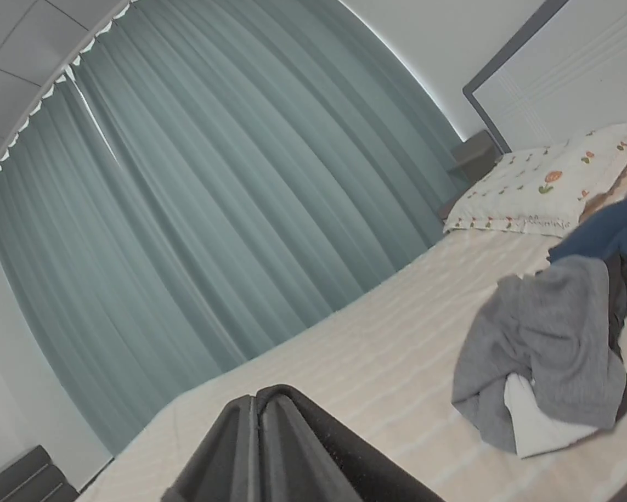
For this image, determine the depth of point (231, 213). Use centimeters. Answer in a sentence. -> The estimated depth of point (231, 213) from the camera is 150.2 centimeters.
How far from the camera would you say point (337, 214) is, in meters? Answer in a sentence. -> Along the camera's viewing axis, point (337, 214) is 1.490 meters out.
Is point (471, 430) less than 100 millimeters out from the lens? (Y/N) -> N
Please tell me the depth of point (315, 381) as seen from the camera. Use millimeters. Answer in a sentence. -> The depth of point (315, 381) is 719 millimeters.
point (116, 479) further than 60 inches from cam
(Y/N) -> N
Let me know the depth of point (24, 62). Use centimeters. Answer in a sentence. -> The estimated depth of point (24, 62) from the camera is 110.4 centimeters.
